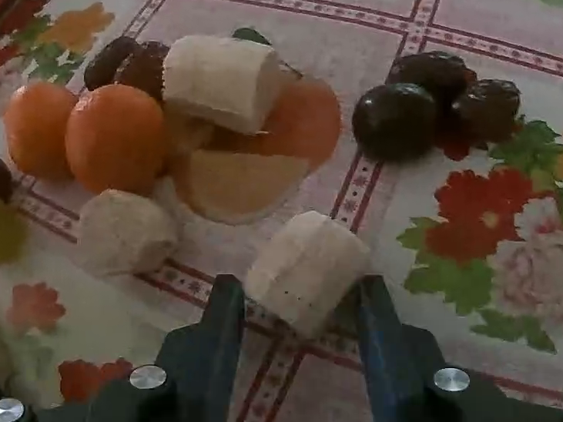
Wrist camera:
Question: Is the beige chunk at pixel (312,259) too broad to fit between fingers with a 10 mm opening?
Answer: yes

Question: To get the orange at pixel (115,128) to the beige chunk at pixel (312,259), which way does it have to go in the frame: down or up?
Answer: down

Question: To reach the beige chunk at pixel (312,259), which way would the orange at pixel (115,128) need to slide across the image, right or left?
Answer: right

